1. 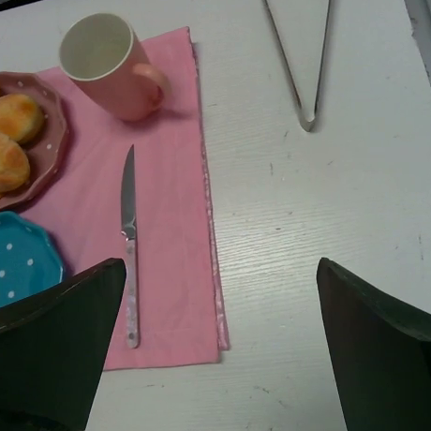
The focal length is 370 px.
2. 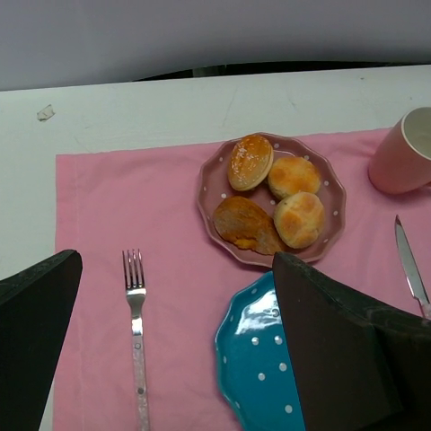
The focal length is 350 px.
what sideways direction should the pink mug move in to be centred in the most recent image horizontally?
left
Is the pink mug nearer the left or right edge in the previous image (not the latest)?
left
